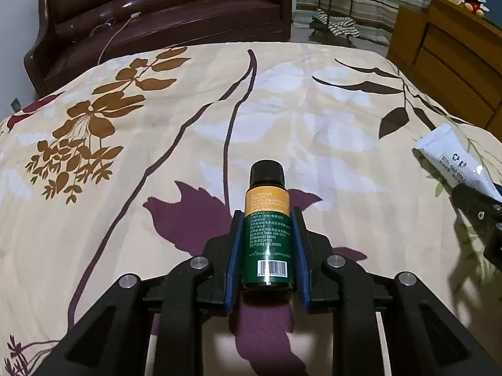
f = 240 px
Q: In the real world, how wide is the small dark green bottle, in inches?
A: 0.8 inches
Q: Find which of the floral sheet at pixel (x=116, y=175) and the small dark green bottle lies farther from the camera.
A: the floral sheet
